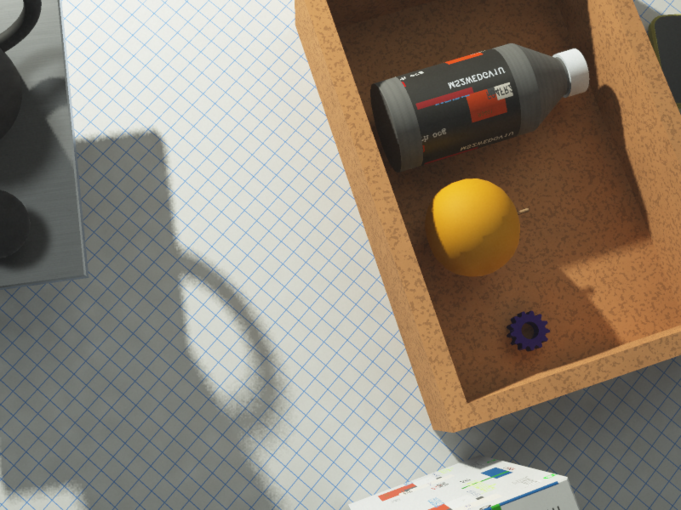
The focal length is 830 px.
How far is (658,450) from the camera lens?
1.803ft

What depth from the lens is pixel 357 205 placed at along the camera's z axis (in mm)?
569

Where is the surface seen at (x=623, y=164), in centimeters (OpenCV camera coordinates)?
(19.8, -6.3, 57.9)

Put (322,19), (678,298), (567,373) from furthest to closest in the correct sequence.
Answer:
(678,298), (322,19), (567,373)

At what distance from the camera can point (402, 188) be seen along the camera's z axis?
57.2 centimetres

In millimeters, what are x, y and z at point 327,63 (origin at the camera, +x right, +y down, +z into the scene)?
(-8, -118, 510)

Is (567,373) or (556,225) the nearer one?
(567,373)

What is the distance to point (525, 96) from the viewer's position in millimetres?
528

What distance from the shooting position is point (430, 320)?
0.483m

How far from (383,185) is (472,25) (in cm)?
17.4

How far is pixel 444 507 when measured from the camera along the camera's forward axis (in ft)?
1.308

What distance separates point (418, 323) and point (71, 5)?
0.339 meters

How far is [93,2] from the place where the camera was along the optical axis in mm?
590

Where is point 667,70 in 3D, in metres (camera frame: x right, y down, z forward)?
(0.234, -0.132, 0.592)

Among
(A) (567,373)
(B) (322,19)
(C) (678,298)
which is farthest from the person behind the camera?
(C) (678,298)

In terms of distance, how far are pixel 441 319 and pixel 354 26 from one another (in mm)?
218

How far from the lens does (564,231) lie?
57.2cm

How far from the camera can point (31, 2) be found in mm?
471

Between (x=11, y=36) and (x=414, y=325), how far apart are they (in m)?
0.293

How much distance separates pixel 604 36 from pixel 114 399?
15.84 inches

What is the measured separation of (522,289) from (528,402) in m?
0.107

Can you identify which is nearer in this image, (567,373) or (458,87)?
(567,373)
